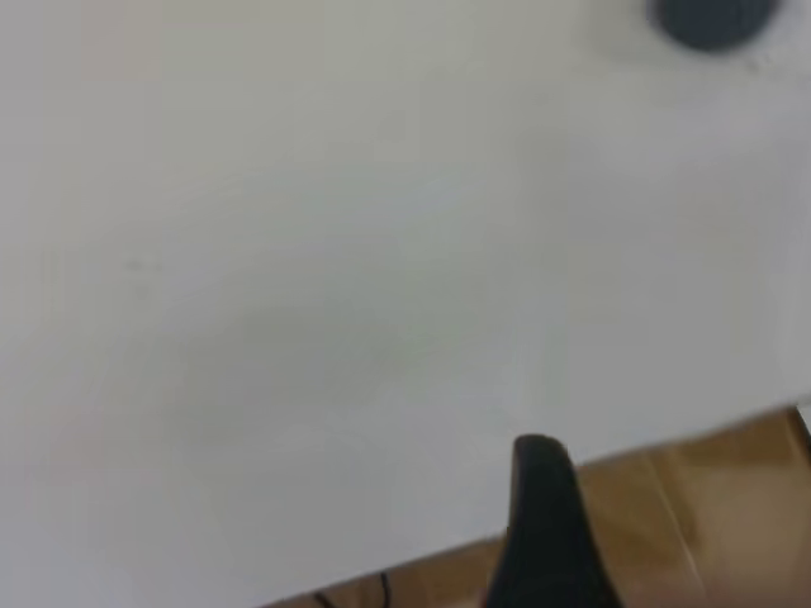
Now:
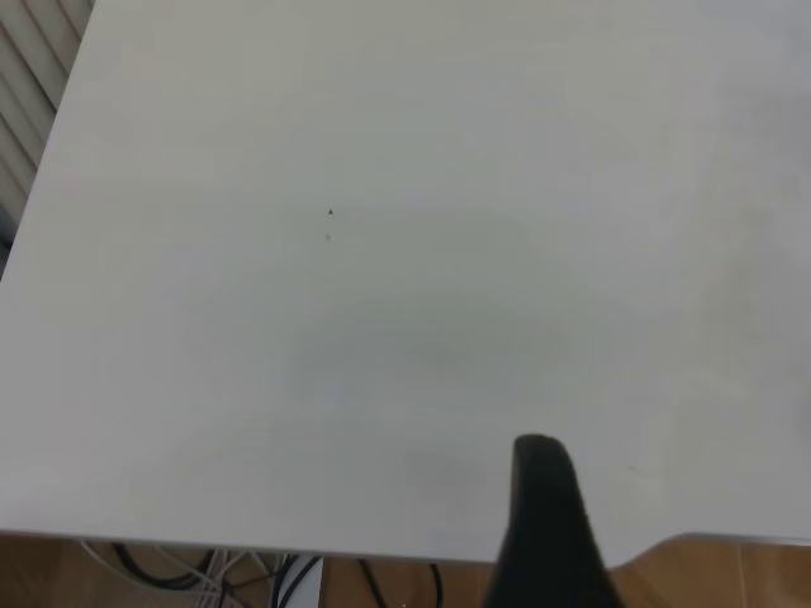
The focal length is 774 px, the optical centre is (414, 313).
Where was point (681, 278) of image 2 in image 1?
[490, 226]
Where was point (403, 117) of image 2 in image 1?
[171, 145]
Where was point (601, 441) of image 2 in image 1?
[465, 407]
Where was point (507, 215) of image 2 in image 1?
[309, 216]
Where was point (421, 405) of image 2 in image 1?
[283, 434]
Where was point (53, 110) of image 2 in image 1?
out of view
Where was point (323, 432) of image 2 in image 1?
[191, 497]
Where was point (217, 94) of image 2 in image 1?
out of view
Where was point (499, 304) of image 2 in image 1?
[329, 307]
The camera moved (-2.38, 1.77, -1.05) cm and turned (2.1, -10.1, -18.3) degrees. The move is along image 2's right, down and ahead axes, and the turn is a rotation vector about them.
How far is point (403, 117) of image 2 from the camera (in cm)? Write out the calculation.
Same point in image 1: (171, 145)
Lens distortion: small
Without the rotation = (171, 145) rotated by (-2.1, 10.1, 18.3) degrees = (371, 135)
Disparity in x = 371 − 403 = -32 px
Pixels from centre = 371 − 414 = -43 px
Depth = (focal length × move right − pixels from centre × move ahead) / disparity = (774 × (-2.38) − (-43) × (-1.05)) / (-32) = (-1842.12 − 45.15) / (-32) = -1887.27 / (-32) = 59.0 cm
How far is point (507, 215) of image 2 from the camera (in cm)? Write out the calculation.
Same point in image 1: (309, 216)
Lens distortion: small
Without the rotation = (309, 216) rotated by (-2.1, 10.1, 18.3) degrees = (475, 238)
Disparity in x = 475 − 507 = -32 px
Pixels from centre = 475 − 414 = 61 px
Depth = (focal length × move right − pixels from centre × move ahead) / disparity = (774 × (-2.38) − 61 × (-1.05)) / (-32) = (-1842.12 − (-64.05)) / (-32) = -1778.07 / (-32) = 55.6 cm
